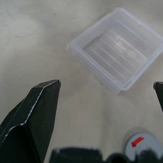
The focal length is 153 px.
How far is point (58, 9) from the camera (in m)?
0.272
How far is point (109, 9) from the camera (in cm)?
28.3
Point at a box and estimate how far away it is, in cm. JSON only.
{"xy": [119, 49], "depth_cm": 24.7}
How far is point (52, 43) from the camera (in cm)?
24.0
